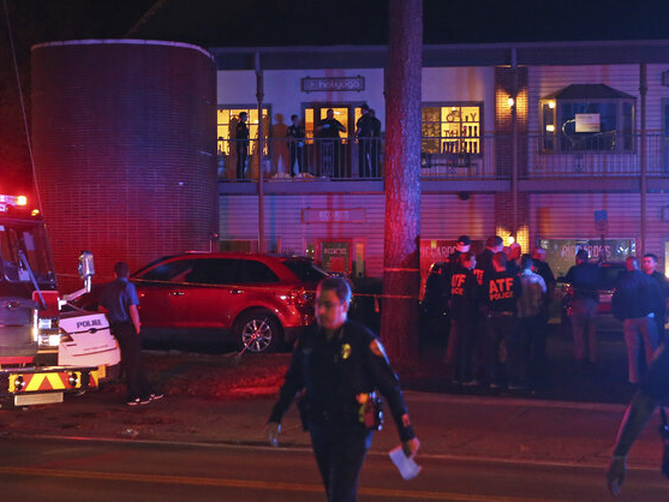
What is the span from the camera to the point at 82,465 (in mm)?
8291

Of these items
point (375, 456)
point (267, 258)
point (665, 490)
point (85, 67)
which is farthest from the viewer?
point (85, 67)

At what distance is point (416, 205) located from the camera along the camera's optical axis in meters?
14.0

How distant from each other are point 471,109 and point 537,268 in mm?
10120

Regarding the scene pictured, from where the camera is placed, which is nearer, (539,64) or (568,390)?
(568,390)

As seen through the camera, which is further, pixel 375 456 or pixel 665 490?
pixel 375 456

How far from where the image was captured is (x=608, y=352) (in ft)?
52.6

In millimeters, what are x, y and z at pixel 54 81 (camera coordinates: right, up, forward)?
(-6127, 3721, 21143)

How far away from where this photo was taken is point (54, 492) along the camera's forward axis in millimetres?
7296

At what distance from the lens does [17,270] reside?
9.68 meters

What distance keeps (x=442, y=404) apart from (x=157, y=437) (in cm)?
345

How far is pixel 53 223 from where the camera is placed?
21377mm

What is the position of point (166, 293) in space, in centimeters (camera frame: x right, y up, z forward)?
(-278, -71, 1600)

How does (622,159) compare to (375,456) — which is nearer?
(375,456)

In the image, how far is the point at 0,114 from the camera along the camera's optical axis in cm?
2375

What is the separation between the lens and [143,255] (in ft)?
69.3

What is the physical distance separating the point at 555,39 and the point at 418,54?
10.3m

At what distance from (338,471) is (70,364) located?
511 centimetres

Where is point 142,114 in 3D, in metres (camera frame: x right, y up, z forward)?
(-4.18, 2.97, 21.04)

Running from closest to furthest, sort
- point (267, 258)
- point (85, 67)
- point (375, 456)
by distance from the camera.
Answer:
1. point (375, 456)
2. point (267, 258)
3. point (85, 67)

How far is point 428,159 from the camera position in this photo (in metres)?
24.3

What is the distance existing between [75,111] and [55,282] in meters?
11.8

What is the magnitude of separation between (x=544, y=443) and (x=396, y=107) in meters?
6.11
